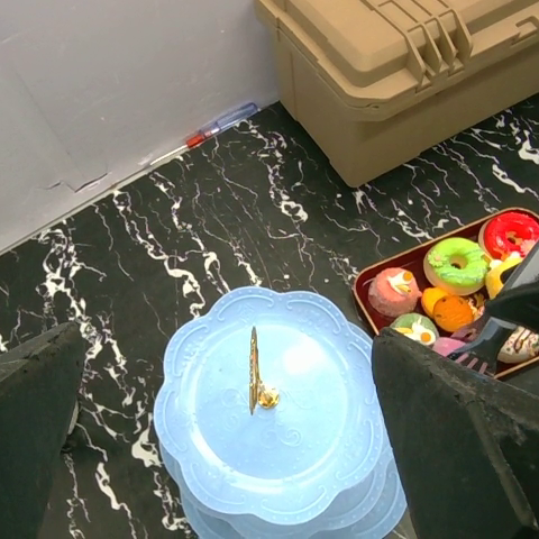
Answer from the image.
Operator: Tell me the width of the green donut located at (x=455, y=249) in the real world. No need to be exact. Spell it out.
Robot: six centimetres
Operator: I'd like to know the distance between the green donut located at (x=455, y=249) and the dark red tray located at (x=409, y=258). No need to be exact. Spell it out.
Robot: five centimetres
